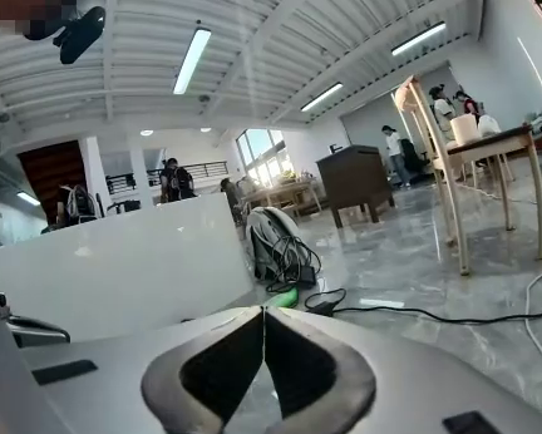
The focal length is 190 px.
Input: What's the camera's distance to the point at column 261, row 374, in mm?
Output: 412mm
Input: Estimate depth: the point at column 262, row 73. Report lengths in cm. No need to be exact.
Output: 306cm
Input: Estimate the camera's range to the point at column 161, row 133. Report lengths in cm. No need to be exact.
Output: 351cm
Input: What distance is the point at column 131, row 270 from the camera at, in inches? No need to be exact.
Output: 26in
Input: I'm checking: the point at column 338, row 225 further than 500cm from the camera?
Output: no
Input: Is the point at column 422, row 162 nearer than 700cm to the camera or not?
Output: yes
